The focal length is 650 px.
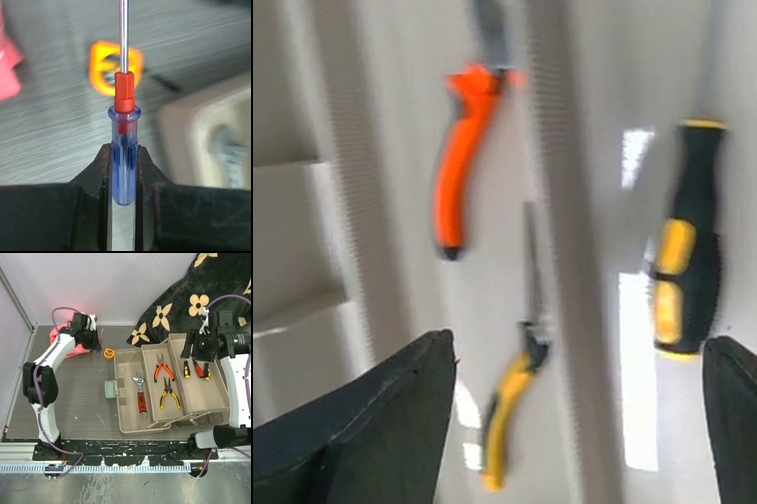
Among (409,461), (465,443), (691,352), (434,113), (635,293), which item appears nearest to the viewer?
(409,461)

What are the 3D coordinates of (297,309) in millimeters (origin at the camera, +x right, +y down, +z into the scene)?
(-141, 40, 463)

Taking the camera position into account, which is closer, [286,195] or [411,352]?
[411,352]

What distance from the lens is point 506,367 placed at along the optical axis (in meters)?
0.347

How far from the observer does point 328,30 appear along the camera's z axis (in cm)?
31.7

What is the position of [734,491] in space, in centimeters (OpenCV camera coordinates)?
(4.2, 4.4, 11.3)

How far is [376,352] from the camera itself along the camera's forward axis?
33.6cm

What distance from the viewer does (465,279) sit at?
34.6 cm

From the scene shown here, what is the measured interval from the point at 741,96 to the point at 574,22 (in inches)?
2.62

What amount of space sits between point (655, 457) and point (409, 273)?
165mm

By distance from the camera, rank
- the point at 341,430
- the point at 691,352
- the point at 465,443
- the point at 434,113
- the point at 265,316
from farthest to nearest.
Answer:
the point at 265,316 > the point at 465,443 > the point at 434,113 > the point at 691,352 > the point at 341,430

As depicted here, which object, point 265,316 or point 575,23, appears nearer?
point 575,23

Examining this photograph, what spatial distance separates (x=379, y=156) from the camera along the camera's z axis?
34.4cm

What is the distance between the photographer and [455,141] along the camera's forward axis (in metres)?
0.315

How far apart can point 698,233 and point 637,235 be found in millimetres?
31

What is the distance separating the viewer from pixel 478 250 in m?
0.340

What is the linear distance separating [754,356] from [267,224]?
1.321 ft

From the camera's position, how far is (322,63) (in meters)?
0.311

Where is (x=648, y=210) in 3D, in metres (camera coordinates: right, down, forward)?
(0.055, -0.016, 0.242)

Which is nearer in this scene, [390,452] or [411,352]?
[390,452]

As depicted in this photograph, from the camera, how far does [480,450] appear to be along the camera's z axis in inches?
14.29

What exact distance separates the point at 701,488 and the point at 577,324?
0.303ft

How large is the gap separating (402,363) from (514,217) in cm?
21.2
